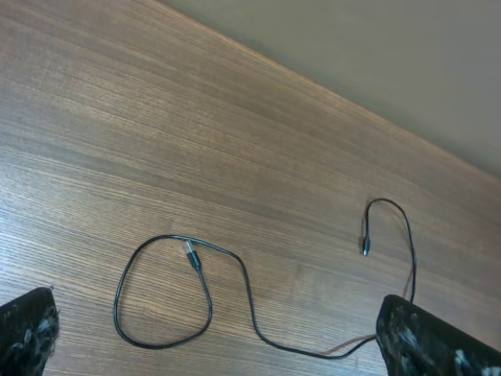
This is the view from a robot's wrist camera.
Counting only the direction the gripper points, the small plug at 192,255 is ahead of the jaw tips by 22.5 cm.
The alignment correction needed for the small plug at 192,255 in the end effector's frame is 3.1 cm left and 15.3 cm down.
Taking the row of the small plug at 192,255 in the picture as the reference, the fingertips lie below it.
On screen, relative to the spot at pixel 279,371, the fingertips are higher.
